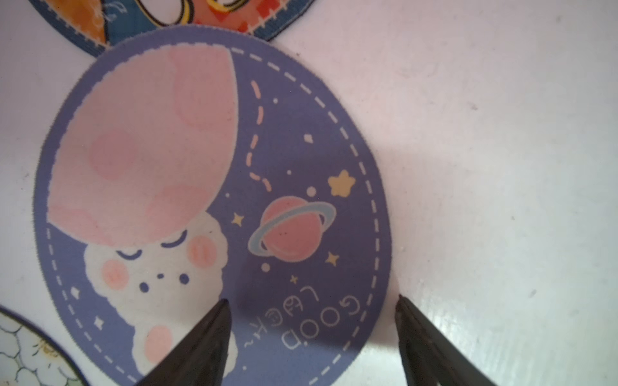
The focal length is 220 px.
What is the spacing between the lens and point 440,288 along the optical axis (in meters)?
0.095

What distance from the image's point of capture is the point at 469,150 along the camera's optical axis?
8.8 cm

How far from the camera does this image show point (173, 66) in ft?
0.323

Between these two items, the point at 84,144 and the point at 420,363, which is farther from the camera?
the point at 84,144

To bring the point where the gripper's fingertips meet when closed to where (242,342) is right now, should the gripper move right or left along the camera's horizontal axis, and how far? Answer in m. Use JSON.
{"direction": "left", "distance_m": 0.033}

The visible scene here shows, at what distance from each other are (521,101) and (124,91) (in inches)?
6.78

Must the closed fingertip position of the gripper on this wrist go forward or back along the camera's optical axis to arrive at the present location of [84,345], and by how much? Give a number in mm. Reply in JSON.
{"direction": "forward", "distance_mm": 23}

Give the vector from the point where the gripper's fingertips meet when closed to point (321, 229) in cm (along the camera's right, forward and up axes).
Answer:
(0.5, 0.2, 3.4)

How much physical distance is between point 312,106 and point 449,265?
87 millimetres

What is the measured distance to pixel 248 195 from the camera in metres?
0.100

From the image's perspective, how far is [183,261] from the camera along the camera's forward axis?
107 millimetres

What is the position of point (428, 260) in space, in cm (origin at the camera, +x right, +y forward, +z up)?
(5.2, 9.5, -2.9)

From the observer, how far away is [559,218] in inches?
3.41

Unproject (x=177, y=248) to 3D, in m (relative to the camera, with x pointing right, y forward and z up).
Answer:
(-0.065, 0.107, -0.027)

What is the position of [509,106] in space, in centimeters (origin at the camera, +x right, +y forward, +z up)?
(7.9, 8.5, 3.0)

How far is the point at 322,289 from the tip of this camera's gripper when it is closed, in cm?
1.1

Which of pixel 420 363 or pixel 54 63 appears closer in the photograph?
pixel 420 363

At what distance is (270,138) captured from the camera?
0.316 ft

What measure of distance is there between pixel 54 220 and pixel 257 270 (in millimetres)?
111

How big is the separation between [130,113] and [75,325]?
0.113 m

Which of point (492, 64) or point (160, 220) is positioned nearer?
point (492, 64)

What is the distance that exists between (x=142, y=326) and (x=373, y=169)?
13.9cm

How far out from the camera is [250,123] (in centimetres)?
9.7

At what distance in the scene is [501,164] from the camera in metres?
0.087

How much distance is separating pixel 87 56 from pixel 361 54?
129mm
